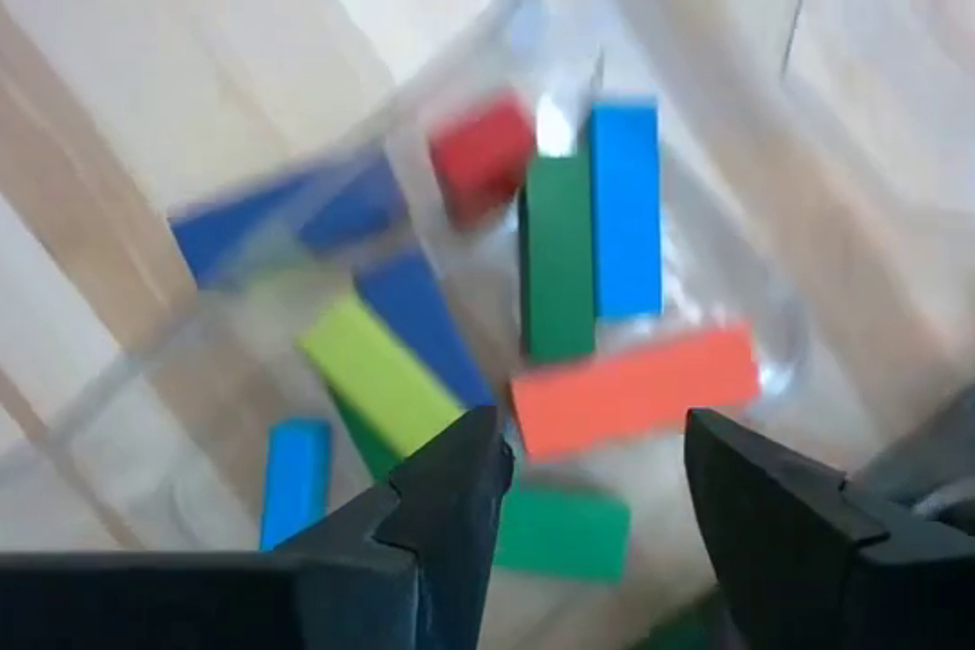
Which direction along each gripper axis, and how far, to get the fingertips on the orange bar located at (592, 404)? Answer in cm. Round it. right by 1 cm / down by 5 cm / forward by 10 cm
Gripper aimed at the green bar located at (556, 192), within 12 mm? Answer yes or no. no
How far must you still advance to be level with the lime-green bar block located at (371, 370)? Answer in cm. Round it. approximately 8 cm
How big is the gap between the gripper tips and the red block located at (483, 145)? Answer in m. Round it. approximately 0.08 m
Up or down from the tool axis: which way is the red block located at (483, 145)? up
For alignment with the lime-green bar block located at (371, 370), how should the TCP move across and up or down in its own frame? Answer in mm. left by 67 mm / down by 24 mm
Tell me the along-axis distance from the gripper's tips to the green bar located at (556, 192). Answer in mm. approximately 116 mm
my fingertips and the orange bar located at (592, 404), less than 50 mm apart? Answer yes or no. no
